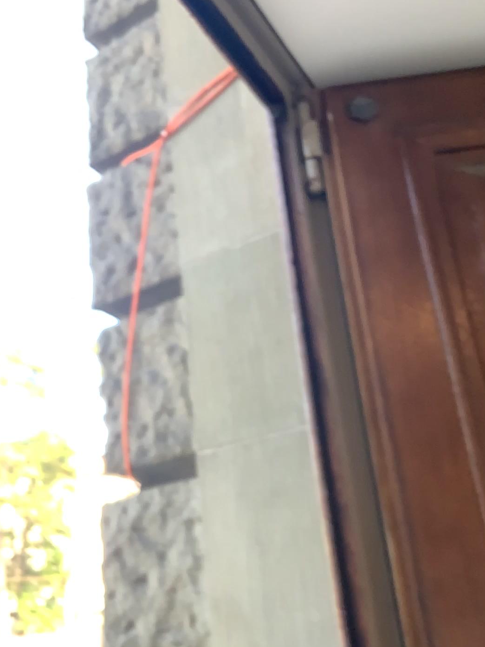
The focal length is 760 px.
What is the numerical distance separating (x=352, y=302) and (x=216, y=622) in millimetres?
768

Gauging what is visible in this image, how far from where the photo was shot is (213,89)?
2112mm

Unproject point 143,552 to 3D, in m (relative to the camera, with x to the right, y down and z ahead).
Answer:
(-0.25, 0.57, 1.88)

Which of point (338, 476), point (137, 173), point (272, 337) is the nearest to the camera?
point (338, 476)

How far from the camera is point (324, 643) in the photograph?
1.49 meters

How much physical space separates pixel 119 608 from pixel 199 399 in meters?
0.57

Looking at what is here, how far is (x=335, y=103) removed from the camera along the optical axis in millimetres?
1675

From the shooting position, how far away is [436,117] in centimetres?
163

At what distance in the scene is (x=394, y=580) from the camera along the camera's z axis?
4.24 feet

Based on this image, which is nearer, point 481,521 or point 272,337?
point 481,521

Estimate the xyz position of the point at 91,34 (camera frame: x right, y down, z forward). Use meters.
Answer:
(-0.52, -0.99, 2.59)

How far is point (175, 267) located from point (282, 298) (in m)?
0.44

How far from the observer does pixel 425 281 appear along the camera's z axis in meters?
1.48

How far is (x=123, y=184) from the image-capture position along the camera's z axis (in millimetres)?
2292

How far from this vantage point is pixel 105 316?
220cm

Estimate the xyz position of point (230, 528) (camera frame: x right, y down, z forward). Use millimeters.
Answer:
(-26, 460, 1688)

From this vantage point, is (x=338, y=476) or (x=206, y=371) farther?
(x=206, y=371)

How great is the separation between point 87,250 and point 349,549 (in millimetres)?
1313

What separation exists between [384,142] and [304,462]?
2.31 feet

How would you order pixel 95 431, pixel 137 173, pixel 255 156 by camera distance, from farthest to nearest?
1. pixel 137 173
2. pixel 95 431
3. pixel 255 156

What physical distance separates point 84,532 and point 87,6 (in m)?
1.78

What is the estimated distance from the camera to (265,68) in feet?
5.48

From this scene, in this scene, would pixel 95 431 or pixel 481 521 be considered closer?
pixel 481 521
